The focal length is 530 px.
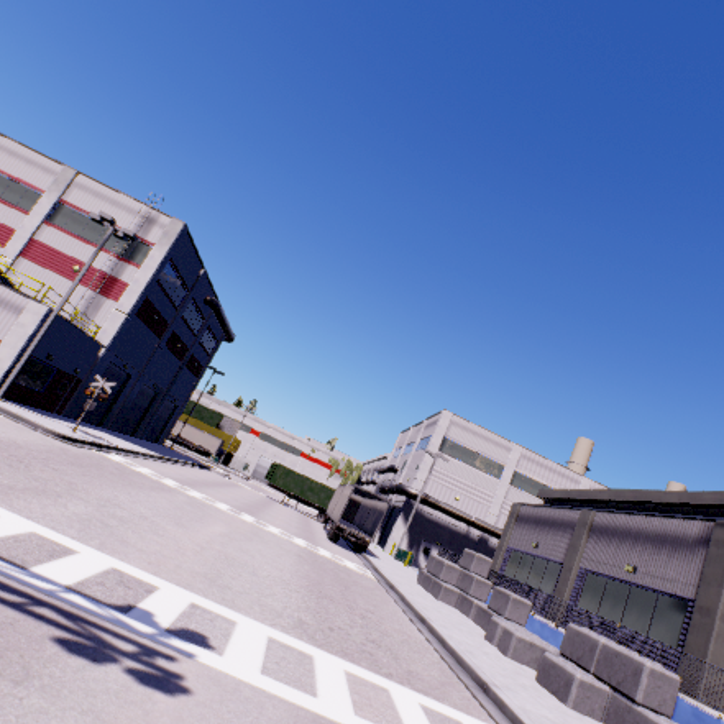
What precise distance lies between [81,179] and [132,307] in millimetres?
10060

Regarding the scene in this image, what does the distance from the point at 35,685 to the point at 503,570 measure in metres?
27.8

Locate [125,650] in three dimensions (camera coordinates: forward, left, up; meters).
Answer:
(6.00, 2.63, -3.26)

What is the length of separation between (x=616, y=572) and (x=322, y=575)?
1103cm

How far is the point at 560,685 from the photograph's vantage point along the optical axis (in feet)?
44.2

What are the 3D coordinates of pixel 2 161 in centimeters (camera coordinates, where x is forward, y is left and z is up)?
(3706, 2422, 1350)

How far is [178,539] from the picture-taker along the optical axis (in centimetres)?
1343

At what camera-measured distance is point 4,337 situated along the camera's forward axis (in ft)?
87.5

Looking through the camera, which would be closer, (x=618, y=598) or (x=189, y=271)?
(x=618, y=598)

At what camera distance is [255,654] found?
7.71 meters

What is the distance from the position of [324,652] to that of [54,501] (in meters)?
6.67

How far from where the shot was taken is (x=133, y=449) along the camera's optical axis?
109 ft

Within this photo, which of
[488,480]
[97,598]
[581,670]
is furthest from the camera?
[488,480]

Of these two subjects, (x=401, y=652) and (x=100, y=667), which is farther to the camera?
(x=401, y=652)

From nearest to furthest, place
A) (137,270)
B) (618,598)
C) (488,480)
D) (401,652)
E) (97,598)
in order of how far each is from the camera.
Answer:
(97,598) < (401,652) < (618,598) < (137,270) < (488,480)

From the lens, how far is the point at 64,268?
35879 millimetres

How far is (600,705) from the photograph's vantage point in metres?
12.9

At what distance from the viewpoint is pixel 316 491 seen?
5495cm

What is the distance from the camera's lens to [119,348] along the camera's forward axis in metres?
37.0

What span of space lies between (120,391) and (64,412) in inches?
294

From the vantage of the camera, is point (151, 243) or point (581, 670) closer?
point (581, 670)

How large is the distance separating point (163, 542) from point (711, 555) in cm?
1535

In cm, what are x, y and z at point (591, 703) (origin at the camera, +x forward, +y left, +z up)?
(1290, -585, -866)
